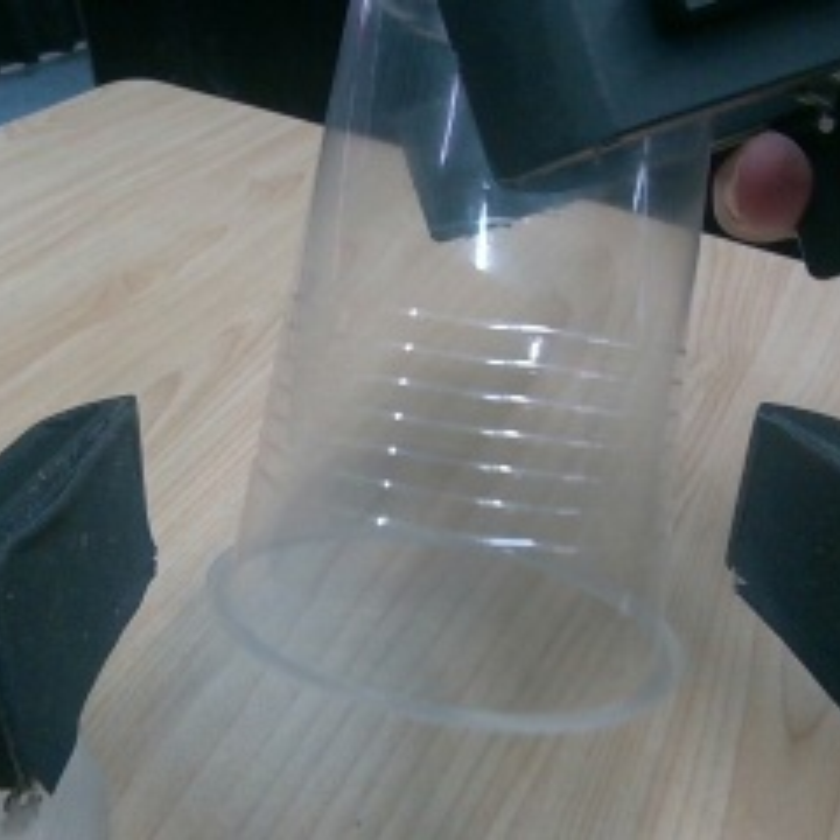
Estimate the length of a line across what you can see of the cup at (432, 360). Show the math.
Physical size: about 5.0 cm
Opposite edges: (287, 325), (671, 420)
Size in pixels = sqrt((671 - 287)^2 + (420 - 325)^2) = 396 px
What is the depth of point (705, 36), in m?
0.074
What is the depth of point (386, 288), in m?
0.089
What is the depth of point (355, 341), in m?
0.091
